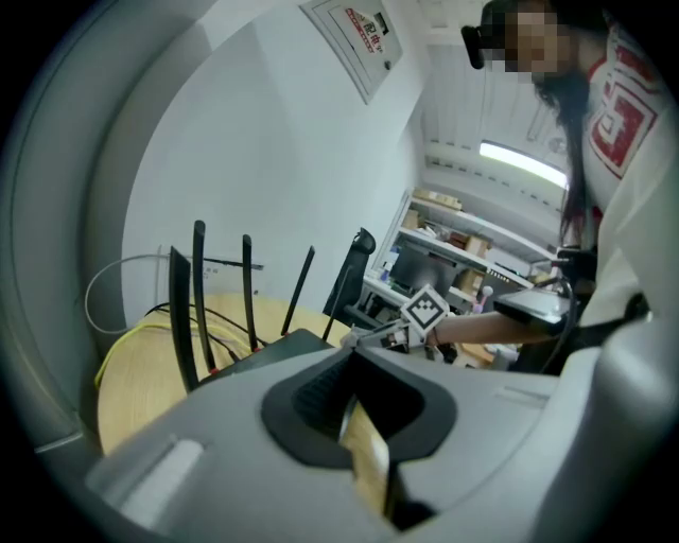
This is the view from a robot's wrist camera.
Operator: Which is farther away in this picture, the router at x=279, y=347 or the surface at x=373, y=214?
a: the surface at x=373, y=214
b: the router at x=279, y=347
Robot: a
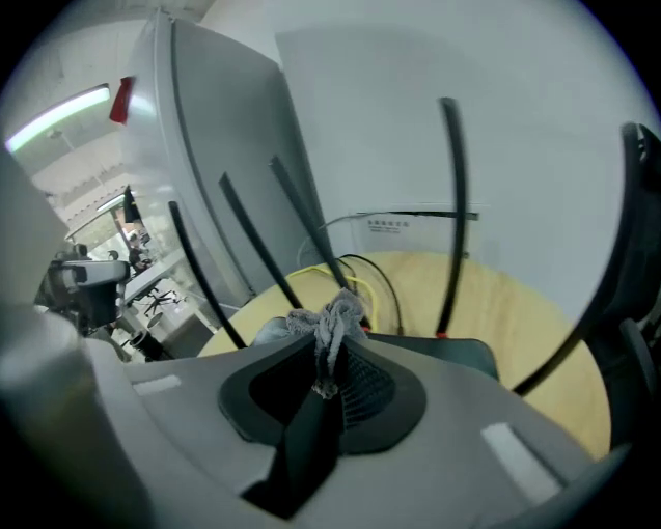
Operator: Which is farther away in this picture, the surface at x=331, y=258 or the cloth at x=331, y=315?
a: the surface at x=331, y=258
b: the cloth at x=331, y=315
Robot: a
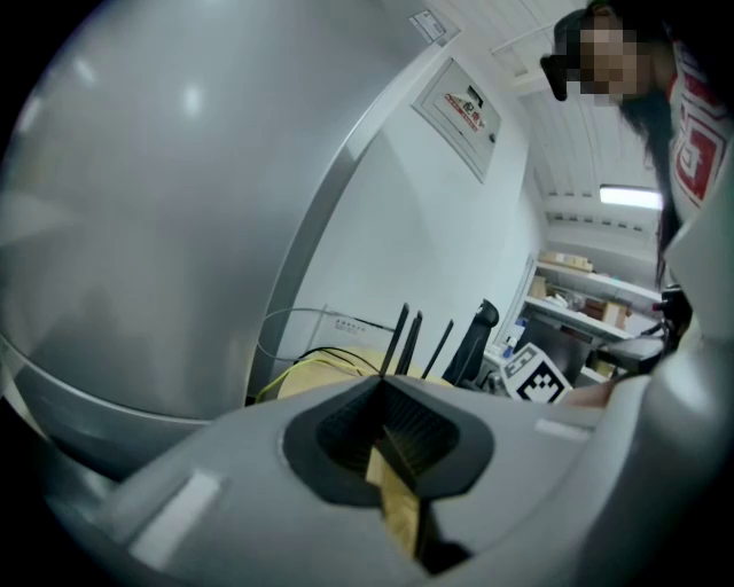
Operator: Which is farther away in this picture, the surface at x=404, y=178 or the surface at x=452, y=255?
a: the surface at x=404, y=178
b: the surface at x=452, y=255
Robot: b
